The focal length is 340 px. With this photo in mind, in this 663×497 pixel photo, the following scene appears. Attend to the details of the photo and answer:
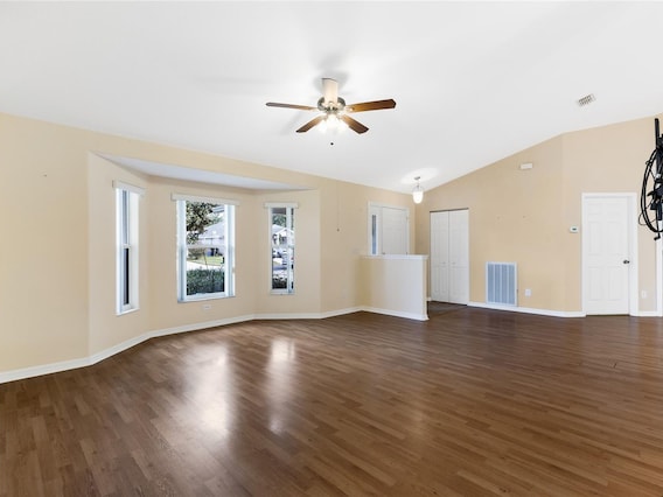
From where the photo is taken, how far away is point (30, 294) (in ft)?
11.6

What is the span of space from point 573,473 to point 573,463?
0.10 metres

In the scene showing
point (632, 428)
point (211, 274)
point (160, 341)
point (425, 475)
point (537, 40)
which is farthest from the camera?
point (211, 274)

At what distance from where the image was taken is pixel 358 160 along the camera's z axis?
5688 millimetres

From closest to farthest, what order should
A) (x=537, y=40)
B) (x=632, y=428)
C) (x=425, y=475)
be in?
(x=425, y=475) → (x=632, y=428) → (x=537, y=40)

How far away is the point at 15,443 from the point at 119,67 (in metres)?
2.90

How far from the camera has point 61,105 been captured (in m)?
3.36

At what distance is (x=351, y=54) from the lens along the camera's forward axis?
3.03m

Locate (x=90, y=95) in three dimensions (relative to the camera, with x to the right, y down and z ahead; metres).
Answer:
(-2.24, -1.43, 3.25)

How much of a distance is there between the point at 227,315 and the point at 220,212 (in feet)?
5.68

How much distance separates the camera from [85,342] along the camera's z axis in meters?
3.83

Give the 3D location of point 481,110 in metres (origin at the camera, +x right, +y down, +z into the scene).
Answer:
(2.06, -1.90, 4.55)

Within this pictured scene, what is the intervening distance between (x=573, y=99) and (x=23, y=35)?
6017 millimetres

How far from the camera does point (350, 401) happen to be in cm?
282

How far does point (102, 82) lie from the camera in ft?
10.1

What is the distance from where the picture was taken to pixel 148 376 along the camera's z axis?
3.48 m

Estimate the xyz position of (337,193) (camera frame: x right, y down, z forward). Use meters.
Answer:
(0.13, -1.05, 6.41)

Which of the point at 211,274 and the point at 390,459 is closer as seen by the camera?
the point at 390,459

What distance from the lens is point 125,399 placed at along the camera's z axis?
2945 mm

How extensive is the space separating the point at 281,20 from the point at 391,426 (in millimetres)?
3118

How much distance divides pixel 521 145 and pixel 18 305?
24.9 ft

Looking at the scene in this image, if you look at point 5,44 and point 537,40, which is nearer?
point 5,44

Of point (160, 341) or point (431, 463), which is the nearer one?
point (431, 463)
